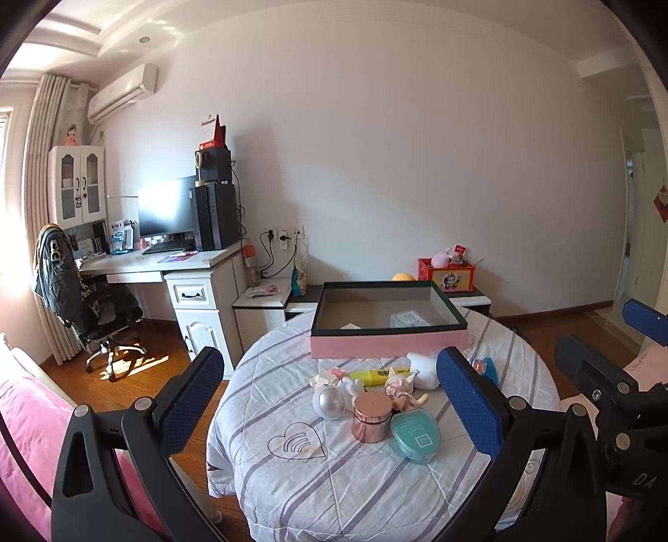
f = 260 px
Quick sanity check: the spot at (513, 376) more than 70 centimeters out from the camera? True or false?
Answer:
false
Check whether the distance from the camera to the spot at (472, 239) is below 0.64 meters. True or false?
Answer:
false
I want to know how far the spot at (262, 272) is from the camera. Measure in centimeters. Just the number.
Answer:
168.0
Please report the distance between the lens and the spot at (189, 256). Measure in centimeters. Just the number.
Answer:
126.5
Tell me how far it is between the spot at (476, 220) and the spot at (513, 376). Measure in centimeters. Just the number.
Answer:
149.2
